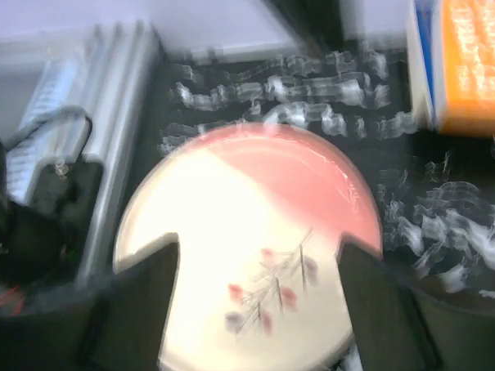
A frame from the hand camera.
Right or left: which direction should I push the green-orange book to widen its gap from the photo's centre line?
right
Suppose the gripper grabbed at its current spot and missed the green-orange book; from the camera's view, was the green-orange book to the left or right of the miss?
right
